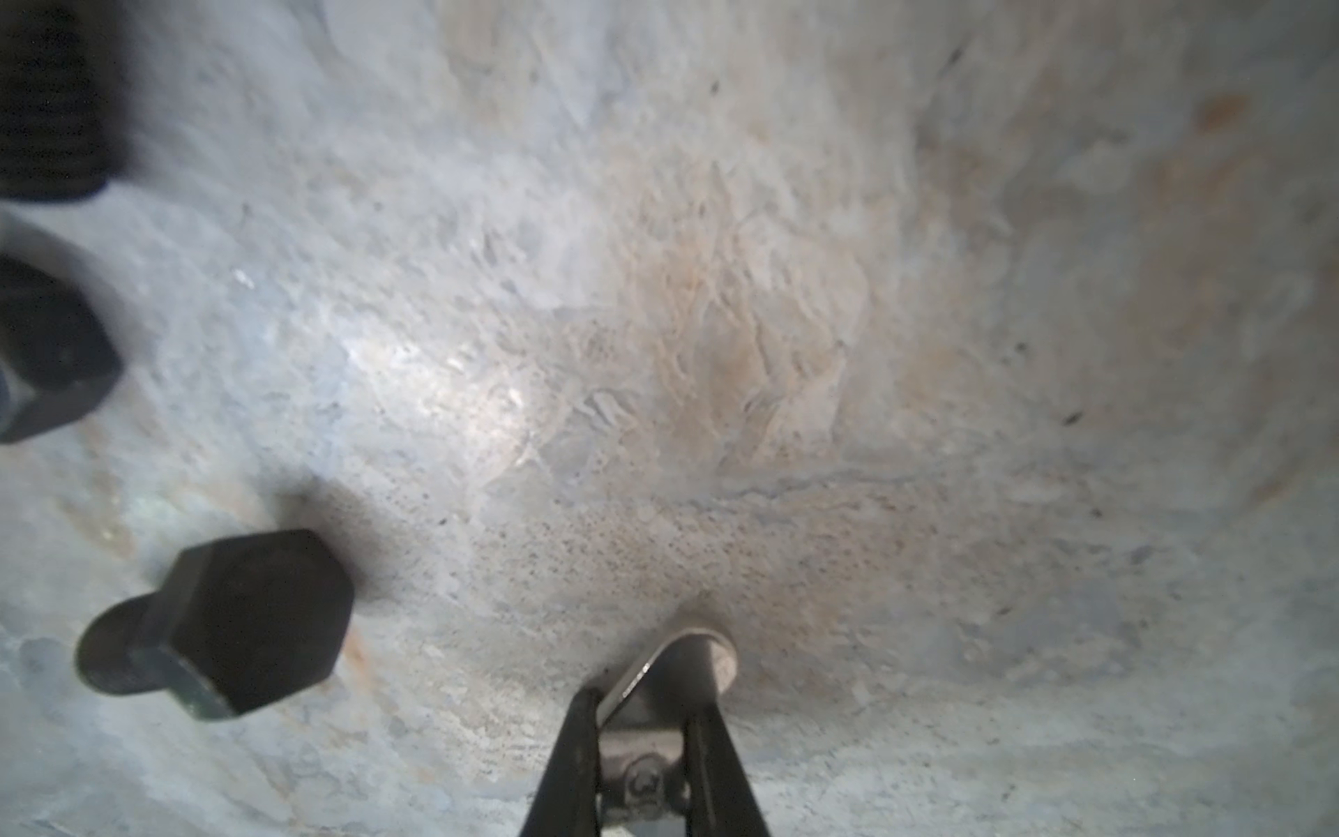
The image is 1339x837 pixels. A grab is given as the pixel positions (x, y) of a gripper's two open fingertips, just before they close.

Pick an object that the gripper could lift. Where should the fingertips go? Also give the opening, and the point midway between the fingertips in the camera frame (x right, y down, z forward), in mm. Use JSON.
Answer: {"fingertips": [[175, 517], [388, 656]], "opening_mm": 41, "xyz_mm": [-63, 23, 83]}

